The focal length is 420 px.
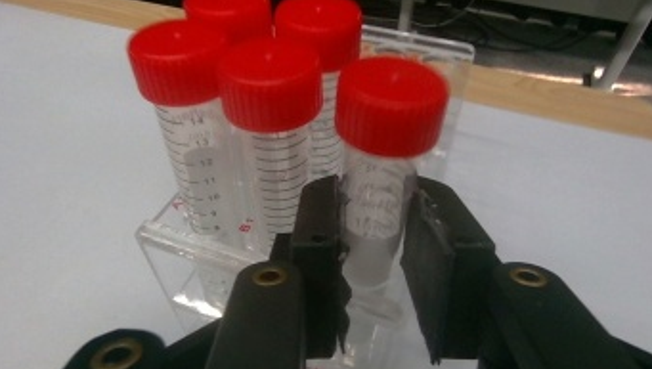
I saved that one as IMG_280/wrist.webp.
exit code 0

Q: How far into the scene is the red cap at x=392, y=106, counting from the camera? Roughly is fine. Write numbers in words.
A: Sixty-one millimetres
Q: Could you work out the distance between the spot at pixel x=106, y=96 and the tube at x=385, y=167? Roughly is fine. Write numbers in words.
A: Two hundred eighty-six millimetres
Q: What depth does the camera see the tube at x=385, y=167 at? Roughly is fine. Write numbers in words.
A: Seventy-one millimetres
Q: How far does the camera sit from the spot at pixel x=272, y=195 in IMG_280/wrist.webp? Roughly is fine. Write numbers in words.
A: Ninety-one millimetres
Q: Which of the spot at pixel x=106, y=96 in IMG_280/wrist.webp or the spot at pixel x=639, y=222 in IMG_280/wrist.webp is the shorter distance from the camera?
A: The spot at pixel x=639, y=222 in IMG_280/wrist.webp
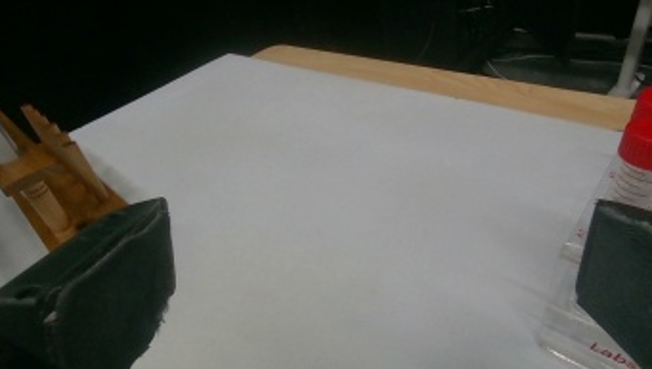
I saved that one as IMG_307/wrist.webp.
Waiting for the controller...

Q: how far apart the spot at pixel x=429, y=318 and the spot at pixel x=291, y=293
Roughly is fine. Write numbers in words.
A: Eighty-eight millimetres
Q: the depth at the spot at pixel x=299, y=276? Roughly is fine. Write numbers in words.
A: Two hundred seventy-nine millimetres
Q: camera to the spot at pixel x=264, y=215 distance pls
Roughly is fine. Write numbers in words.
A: Three hundred thirty-seven millimetres
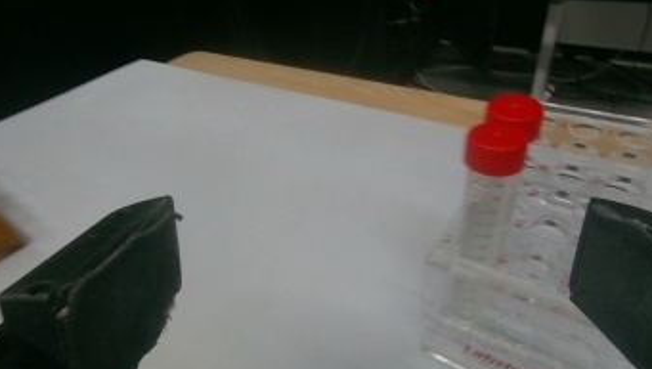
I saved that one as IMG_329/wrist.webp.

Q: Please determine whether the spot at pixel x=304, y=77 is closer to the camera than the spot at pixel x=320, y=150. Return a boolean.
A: False
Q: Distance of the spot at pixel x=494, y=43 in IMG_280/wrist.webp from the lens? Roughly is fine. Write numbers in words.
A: One thousand seven hundred eight millimetres
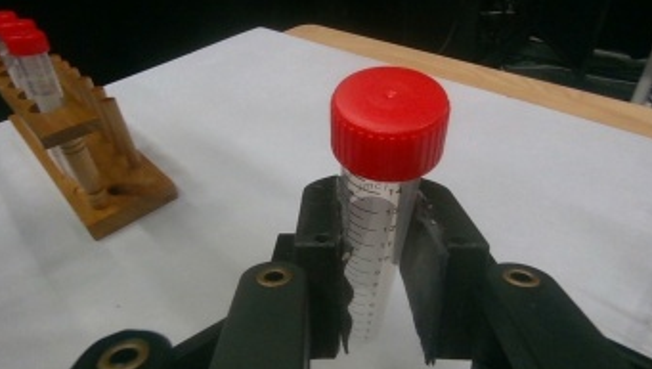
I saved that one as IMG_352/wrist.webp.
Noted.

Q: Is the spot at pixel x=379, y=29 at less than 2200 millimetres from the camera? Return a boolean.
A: True
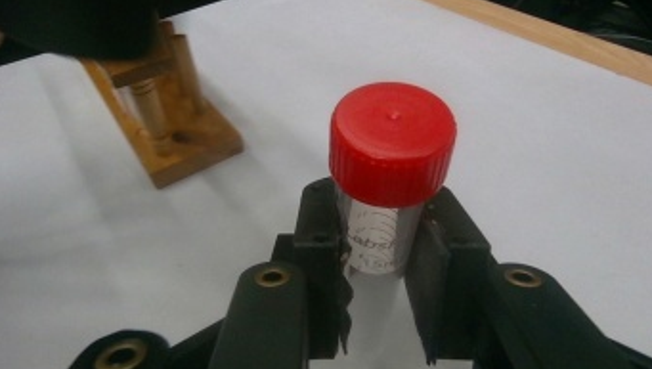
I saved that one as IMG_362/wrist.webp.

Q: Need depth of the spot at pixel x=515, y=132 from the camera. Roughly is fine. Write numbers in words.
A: Three hundred five millimetres
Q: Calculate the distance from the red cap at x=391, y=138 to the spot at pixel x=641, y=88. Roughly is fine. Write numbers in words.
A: Three hundred eighty-four millimetres
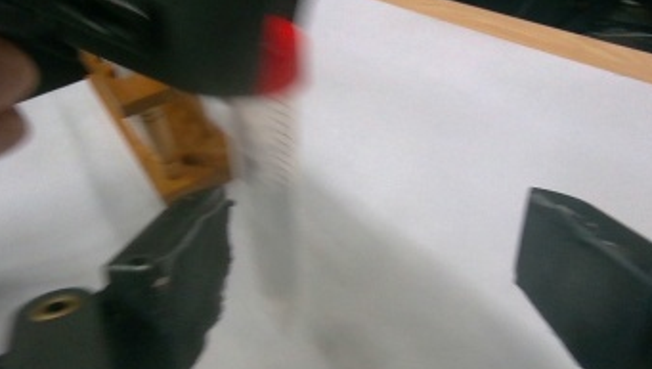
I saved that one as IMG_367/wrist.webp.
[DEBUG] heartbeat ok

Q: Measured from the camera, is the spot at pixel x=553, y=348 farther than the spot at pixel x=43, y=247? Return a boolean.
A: False
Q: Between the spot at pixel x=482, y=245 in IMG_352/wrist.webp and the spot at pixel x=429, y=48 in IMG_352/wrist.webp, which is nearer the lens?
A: The spot at pixel x=482, y=245 in IMG_352/wrist.webp
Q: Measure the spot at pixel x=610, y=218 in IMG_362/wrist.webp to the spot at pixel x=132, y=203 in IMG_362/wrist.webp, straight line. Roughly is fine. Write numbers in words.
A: Two hundred ninety-eight millimetres
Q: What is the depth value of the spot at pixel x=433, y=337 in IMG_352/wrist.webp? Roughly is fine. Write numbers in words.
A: Seventy-eight millimetres
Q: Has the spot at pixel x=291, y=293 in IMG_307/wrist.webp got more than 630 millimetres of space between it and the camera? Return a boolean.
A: False
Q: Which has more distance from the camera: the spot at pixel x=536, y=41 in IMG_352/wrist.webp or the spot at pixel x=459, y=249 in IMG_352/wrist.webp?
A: The spot at pixel x=536, y=41 in IMG_352/wrist.webp
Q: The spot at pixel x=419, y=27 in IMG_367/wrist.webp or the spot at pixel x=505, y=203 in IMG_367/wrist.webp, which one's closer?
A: The spot at pixel x=505, y=203 in IMG_367/wrist.webp
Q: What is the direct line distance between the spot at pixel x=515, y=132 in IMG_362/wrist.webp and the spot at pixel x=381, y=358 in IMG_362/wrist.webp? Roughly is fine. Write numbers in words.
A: Two hundred millimetres
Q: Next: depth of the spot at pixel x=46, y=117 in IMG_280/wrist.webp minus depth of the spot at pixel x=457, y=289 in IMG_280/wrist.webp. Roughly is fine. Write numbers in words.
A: Two hundred six millimetres
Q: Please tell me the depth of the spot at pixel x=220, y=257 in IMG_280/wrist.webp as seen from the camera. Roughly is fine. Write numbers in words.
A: One hundred fifteen millimetres
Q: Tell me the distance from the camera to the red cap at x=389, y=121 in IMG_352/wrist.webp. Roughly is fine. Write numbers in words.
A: Fifty-seven millimetres
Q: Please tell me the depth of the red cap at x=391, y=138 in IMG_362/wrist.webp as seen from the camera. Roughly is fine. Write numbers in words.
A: Fifty-six millimetres
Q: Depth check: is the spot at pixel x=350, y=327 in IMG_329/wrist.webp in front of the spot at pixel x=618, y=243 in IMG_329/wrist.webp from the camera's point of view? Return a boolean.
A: False
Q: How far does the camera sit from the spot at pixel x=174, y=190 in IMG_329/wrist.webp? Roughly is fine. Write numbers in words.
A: Three hundred fifty-eight millimetres
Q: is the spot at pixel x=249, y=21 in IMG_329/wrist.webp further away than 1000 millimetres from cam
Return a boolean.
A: True
